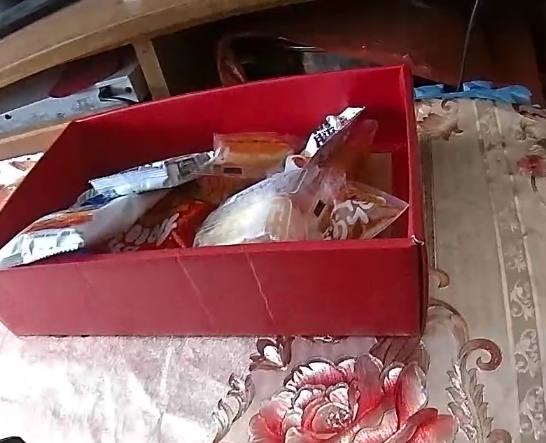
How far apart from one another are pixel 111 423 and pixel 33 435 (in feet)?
0.18

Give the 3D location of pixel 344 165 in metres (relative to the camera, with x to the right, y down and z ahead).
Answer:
(0.044, -0.036, 0.325)

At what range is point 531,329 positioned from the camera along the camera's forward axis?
0.25 meters

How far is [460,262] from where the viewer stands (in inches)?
11.58

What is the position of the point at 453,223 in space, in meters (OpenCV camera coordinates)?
(0.115, -0.002, 0.320)

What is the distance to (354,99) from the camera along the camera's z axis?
1.232 feet

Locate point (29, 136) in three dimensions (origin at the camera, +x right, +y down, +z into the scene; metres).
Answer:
(-0.248, -0.098, 0.496)

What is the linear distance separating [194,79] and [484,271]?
35.4 centimetres

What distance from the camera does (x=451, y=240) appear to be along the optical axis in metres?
0.31

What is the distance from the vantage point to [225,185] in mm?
349

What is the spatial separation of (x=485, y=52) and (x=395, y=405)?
1.421ft

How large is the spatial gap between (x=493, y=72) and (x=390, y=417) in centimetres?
42.1

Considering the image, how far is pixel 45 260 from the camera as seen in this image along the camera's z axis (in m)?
0.28

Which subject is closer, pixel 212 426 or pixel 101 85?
pixel 212 426

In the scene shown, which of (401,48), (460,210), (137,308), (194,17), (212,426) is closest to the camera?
(212,426)

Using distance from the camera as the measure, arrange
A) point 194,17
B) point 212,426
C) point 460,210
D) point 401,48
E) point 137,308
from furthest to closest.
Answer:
point 401,48 > point 194,17 > point 460,210 > point 137,308 > point 212,426

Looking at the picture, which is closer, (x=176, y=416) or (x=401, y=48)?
(x=176, y=416)

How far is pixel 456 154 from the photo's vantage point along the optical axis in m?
0.37

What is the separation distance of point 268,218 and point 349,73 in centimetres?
15.4

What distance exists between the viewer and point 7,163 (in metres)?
0.52

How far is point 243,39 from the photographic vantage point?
0.51 meters

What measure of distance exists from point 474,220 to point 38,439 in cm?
30.2
